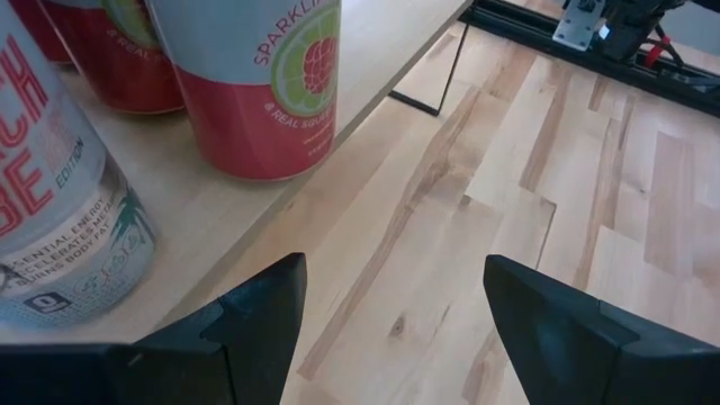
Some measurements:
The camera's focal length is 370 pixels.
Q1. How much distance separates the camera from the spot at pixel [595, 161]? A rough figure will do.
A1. 0.42 m

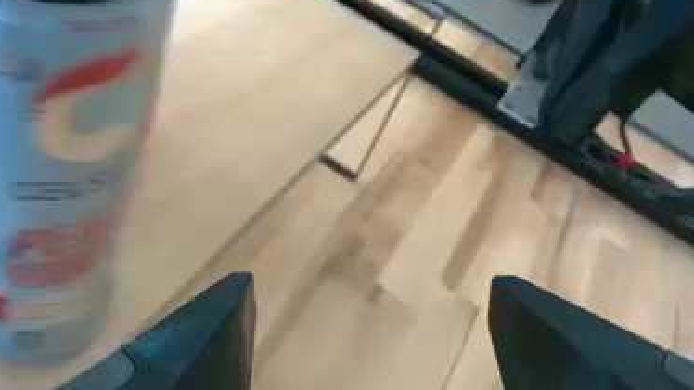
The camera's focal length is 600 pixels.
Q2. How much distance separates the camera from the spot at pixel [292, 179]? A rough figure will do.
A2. 0.34 m

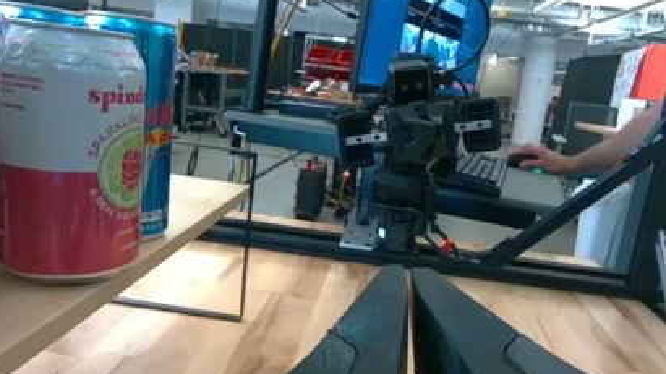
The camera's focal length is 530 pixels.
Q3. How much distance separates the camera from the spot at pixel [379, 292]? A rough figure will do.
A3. 0.09 m

